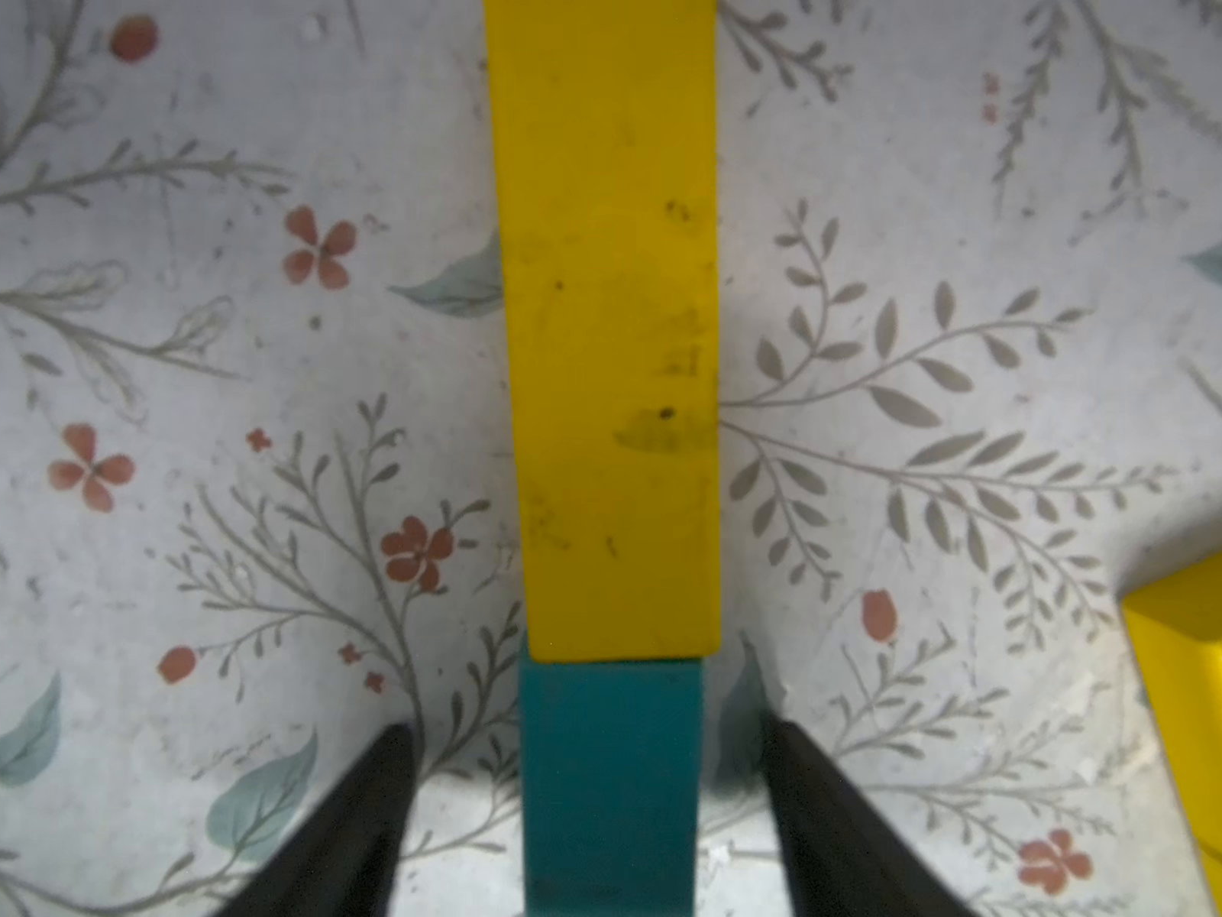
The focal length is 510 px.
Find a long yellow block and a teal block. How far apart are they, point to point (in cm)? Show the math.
Long yellow block: at (609, 317), depth ≈ 6.9 cm
Teal block: at (609, 787), depth ≈ 8.1 cm
Gap in the image plane ≈ 6.6 cm
Depth gap = 8.1 − 6.9 = 1.2 cm
Distance = √(gap in the image plane² + depth gap²) = √(6.6² + 1.2²) = 6.7 cm
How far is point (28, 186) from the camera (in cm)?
8.0
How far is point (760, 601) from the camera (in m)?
0.09
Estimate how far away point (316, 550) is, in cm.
8.9
